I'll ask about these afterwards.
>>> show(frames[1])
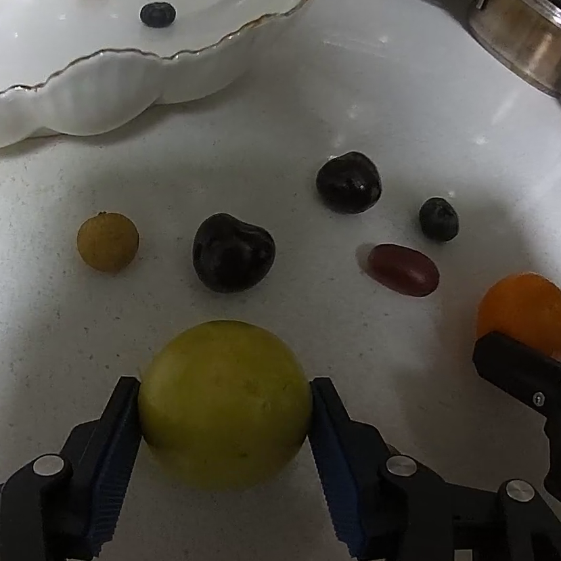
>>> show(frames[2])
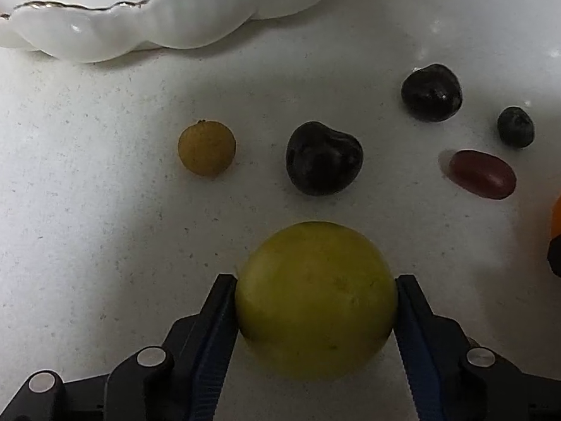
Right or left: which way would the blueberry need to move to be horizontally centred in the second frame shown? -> Left.
